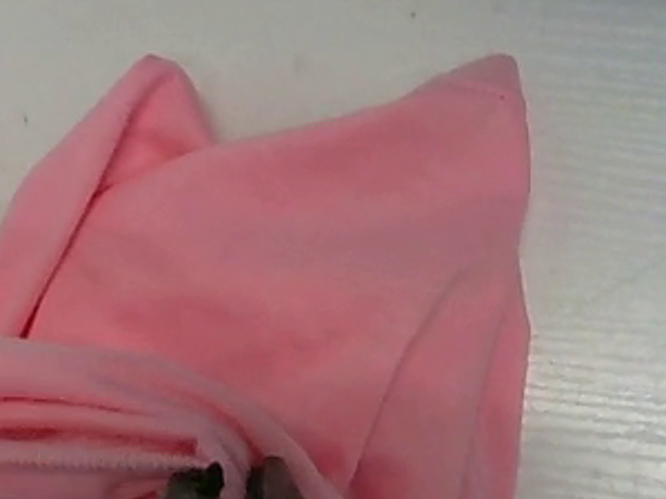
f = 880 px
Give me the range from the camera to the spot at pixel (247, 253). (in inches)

8.4 inches

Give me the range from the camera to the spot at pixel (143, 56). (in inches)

10.5 inches

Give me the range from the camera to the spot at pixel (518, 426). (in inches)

8.3 inches

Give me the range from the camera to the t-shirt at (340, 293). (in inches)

8.3 inches

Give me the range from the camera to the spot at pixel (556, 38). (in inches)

9.6 inches

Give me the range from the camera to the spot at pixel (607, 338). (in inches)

8.8 inches

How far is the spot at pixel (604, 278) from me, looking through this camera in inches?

8.9 inches

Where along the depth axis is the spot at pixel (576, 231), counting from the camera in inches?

9.1 inches

